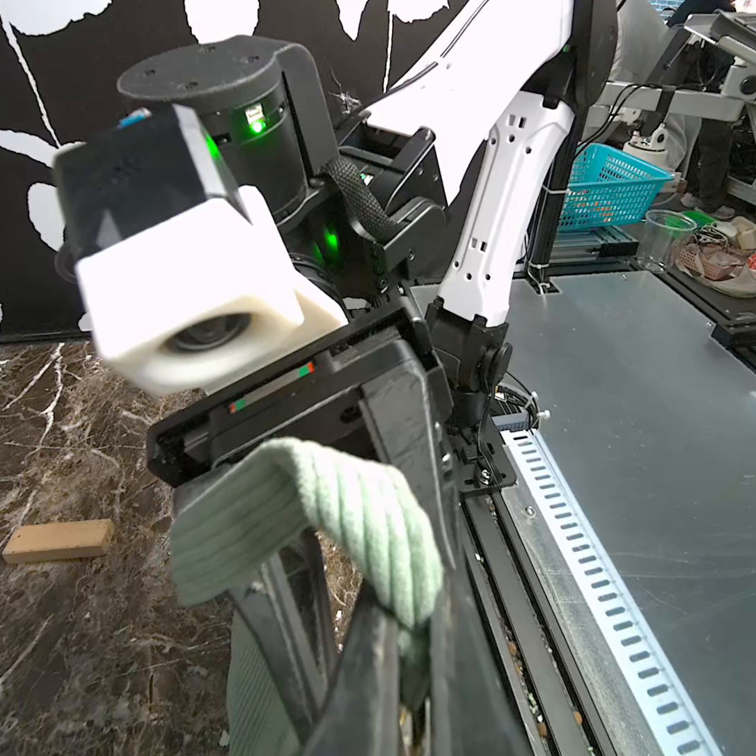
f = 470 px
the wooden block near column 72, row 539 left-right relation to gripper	Left.
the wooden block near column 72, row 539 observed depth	39.9 cm.
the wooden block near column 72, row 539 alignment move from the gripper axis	29.2 cm left / 24.5 cm down.
